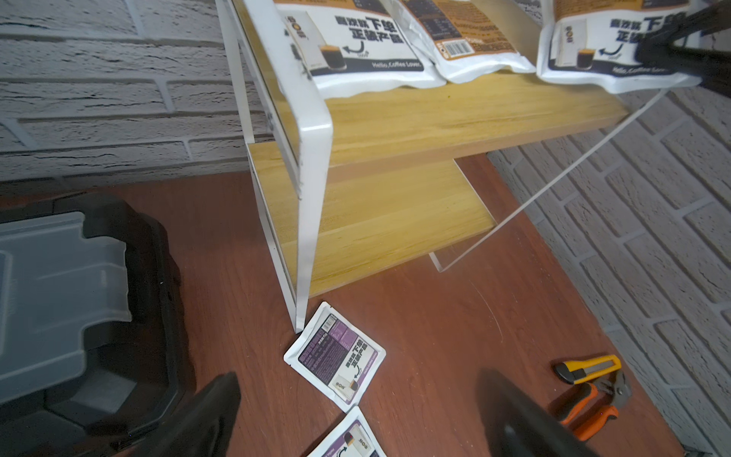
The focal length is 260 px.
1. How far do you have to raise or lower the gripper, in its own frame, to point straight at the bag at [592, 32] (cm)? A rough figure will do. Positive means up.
13
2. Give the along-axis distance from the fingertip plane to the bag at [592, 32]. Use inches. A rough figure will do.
7
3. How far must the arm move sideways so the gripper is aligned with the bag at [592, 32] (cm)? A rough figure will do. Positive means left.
-18
